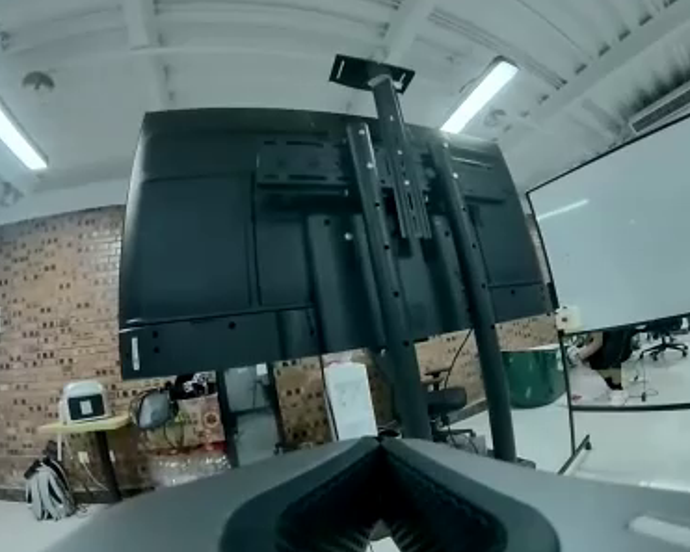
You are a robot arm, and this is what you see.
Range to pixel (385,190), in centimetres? About 62.1 cm from the camera.
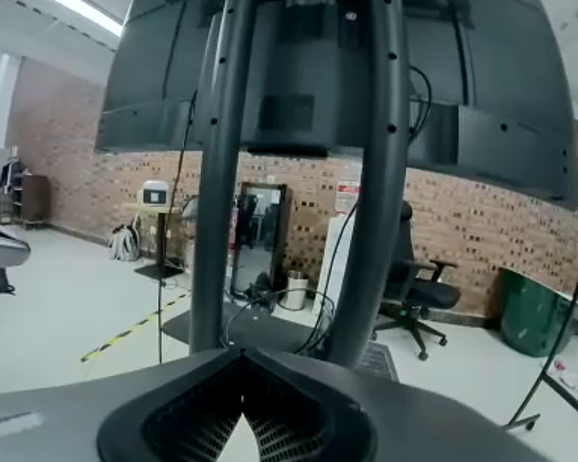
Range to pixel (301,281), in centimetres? About 191.2 cm from the camera.
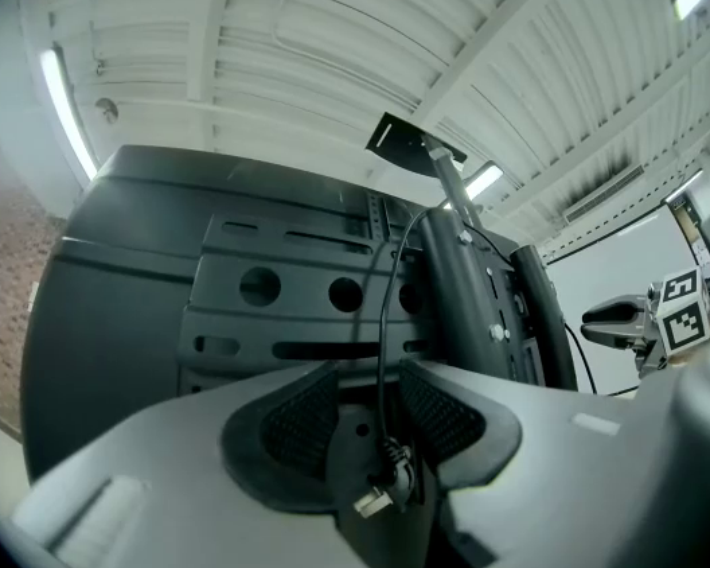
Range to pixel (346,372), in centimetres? About 15.3 cm from the camera.
